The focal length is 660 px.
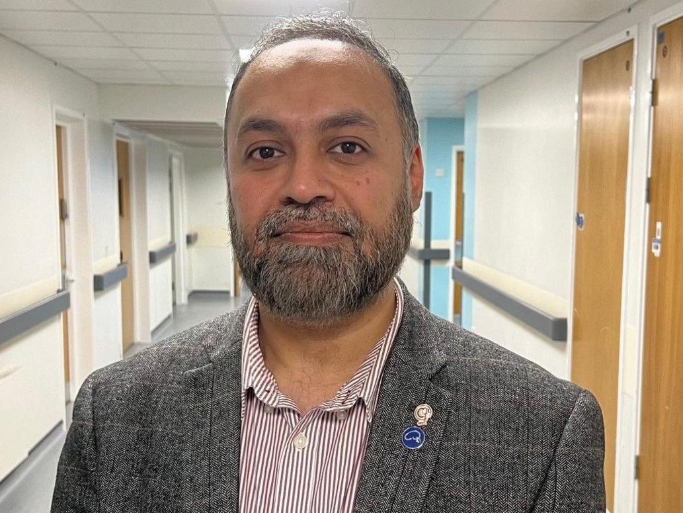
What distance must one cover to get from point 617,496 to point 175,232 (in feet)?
26.7

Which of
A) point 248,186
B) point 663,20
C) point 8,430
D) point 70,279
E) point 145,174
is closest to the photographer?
point 248,186

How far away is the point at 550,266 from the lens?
433 cm

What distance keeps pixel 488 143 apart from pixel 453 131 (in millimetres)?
2801

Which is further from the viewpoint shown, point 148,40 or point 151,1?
point 148,40

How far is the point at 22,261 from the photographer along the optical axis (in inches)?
158

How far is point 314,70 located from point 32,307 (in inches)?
140

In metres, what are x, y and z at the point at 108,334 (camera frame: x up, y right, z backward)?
(-0.72, -2.16, -6.07)

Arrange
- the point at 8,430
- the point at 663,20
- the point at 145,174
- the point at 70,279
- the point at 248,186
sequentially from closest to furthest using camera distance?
the point at 248,186 < the point at 663,20 < the point at 8,430 < the point at 70,279 < the point at 145,174

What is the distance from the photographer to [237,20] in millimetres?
3433

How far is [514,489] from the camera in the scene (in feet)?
3.04

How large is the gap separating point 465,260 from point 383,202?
5892 mm

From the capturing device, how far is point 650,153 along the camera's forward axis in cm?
299

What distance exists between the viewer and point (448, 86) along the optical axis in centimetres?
591

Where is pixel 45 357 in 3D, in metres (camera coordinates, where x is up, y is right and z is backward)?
(-0.67, -1.97, -4.34)

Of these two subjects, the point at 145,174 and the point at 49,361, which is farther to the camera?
the point at 145,174

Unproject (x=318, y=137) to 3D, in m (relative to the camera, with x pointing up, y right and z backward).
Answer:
(0.18, -0.03, -0.99)

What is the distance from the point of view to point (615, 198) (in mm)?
3346

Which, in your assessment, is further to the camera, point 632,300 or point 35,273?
point 35,273

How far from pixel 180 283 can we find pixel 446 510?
9894 mm

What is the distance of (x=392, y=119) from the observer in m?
1.07

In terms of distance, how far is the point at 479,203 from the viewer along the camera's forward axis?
248 inches

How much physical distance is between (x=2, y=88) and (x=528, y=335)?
149 inches
